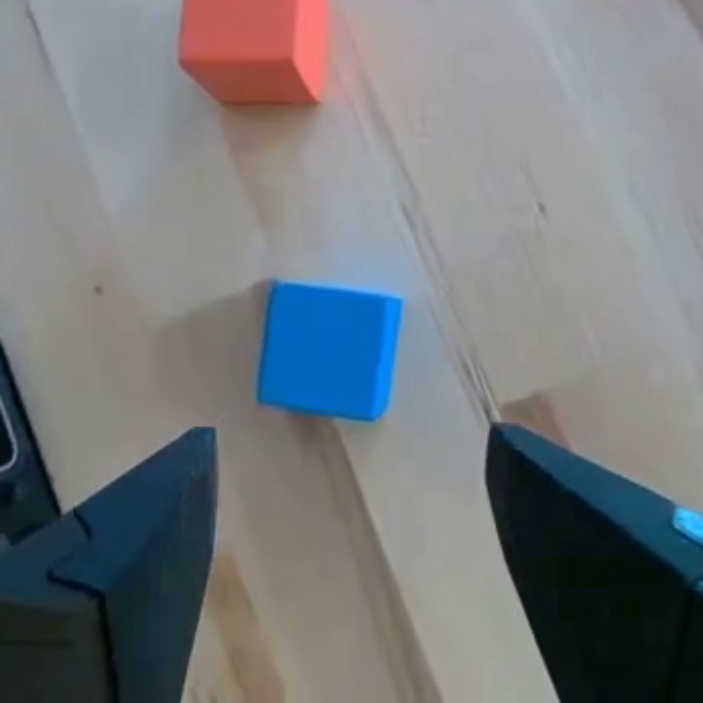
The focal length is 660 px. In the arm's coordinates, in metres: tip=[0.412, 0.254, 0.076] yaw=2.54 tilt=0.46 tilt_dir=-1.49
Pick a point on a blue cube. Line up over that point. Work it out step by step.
Blue cube: at (332, 326)
Spot straight below the gripper: (416, 405)
Offset right in the picture ≈ -0.016 m
Offset up in the picture ≈ 0.022 m
Picture right, in the arm's axes = (cos(yaw), sin(yaw)) = (cos(2.54), sin(2.54)) = (-0.824, 0.566)
Picture up, in the arm's axes = (-sin(yaw), cos(yaw)) = (-0.566, -0.824)
Move = offset right × picture right + offset up × picture up = -0.016 × (-0.824, 0.566) + 0.022 × (-0.566, -0.824) = (0.001, -0.027) m
Target = tip + move = (0.412, 0.254) + (0.001, -0.027) = (0.413, 0.227) m
Distance to move = √(0.001² + (-0.027)²) = 0.027 m
Lined up to begin with (within 0.02 m)? 0.027 ≥ 0.02, so no
